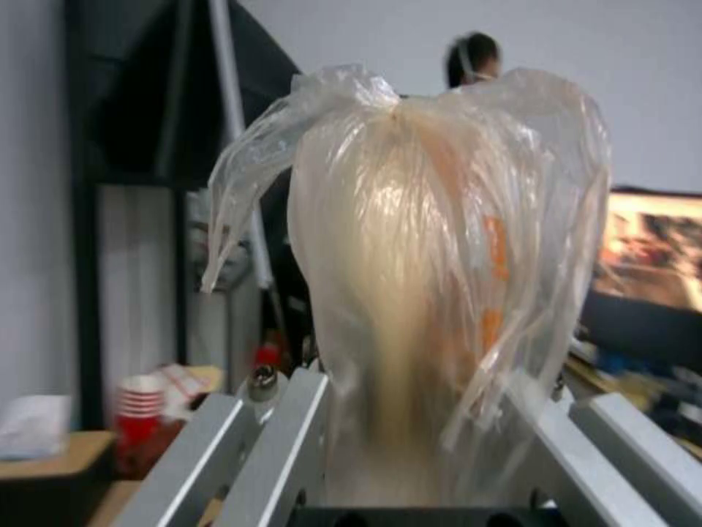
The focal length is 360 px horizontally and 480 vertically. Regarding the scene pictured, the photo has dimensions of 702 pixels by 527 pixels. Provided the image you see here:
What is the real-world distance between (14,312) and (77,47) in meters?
0.379

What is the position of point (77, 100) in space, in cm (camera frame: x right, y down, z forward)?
(-50.2, -22.2, 64.2)

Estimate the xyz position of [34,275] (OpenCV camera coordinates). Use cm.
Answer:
(-61.0, 1.9, 67.4)

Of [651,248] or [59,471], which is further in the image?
[651,248]

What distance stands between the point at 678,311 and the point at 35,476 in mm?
1448

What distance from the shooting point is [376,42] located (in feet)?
7.570

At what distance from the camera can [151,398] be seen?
96.9cm

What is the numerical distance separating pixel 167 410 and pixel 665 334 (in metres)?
1.428

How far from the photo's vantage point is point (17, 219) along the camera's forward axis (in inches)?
25.13

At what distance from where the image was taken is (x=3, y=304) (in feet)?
2.027

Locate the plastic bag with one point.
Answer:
(439, 293)

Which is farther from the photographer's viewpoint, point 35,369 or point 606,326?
point 606,326

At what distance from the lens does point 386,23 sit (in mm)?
2290

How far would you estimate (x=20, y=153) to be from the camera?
63.8 cm

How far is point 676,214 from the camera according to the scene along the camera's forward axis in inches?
38.10

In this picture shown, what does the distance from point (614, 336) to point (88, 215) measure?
1.377m

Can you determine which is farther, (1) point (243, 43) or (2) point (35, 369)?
(1) point (243, 43)

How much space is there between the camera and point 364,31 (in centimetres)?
230.1
